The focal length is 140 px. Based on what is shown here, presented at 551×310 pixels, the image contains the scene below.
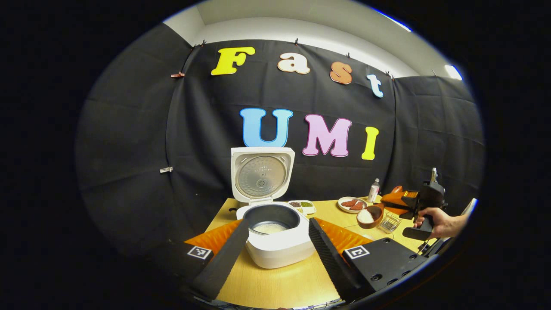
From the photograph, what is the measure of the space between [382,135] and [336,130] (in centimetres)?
49.4

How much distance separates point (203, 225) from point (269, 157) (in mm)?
899

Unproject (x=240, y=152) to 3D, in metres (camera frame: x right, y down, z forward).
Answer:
(-0.114, -0.019, 0.430)

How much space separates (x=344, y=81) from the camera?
2.635 feet

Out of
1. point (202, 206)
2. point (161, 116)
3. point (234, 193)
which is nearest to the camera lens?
point (234, 193)

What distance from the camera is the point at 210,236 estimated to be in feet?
0.306

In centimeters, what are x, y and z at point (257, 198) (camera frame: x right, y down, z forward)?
(-7.6, 19.3, 54.2)

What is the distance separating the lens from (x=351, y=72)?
78.2 centimetres

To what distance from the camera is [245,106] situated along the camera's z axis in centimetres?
79.1

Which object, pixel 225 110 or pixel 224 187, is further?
pixel 224 187

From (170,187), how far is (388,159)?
1.803 m

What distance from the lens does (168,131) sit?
2.214 feet

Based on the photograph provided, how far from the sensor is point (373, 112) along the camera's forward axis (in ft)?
2.850

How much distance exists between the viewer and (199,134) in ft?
2.522

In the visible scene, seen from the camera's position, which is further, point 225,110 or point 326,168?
point 326,168

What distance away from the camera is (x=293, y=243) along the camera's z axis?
0.284 m

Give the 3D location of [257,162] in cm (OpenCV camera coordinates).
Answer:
(-6.6, 2.2, 47.9)

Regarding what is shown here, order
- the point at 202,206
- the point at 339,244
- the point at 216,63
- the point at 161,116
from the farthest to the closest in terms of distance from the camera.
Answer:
1. the point at 202,206
2. the point at 216,63
3. the point at 161,116
4. the point at 339,244

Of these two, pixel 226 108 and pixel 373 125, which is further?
pixel 373 125

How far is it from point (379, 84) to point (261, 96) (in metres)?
1.087

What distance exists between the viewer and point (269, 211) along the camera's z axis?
1.763ft

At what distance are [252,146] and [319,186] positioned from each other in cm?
57.0

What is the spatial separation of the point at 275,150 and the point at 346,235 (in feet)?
1.327
